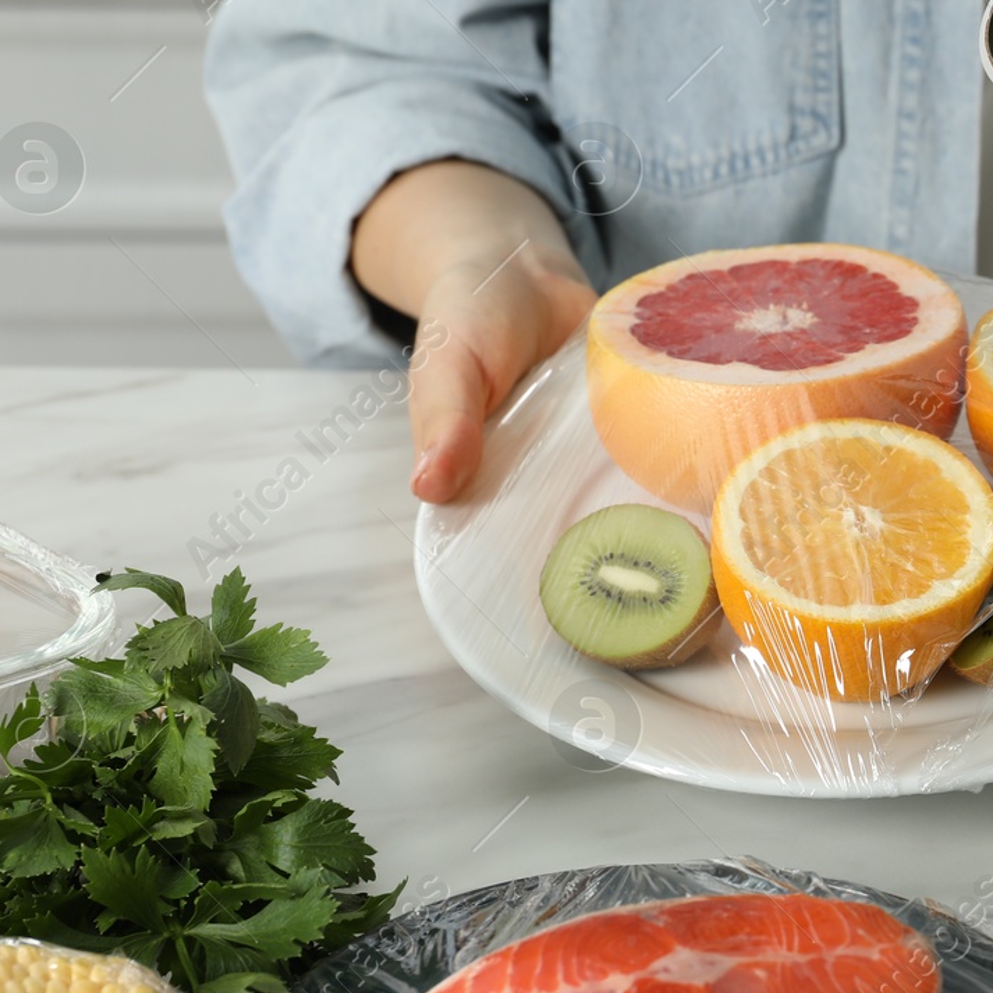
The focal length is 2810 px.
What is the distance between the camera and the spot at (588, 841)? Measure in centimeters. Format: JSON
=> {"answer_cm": 82}
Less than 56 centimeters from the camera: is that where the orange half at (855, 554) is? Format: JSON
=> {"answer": false}
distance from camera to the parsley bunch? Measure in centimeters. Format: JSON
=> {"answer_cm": 74}
